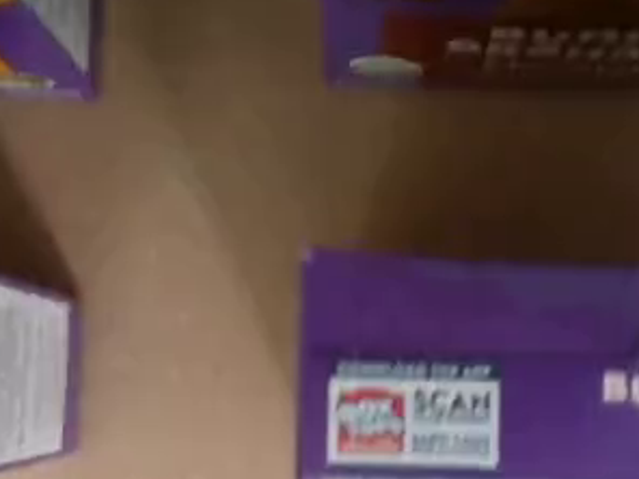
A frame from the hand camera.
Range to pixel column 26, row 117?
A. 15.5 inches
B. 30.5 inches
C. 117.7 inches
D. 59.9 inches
A.
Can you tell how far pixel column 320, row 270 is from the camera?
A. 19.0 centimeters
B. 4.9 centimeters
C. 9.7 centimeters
A.
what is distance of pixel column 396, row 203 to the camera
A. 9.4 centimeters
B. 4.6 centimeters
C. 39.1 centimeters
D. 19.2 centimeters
C.
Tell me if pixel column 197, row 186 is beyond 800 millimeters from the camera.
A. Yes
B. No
B.
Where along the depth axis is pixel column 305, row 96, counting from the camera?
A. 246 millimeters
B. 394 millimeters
B.
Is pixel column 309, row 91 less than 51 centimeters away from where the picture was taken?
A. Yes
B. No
A.
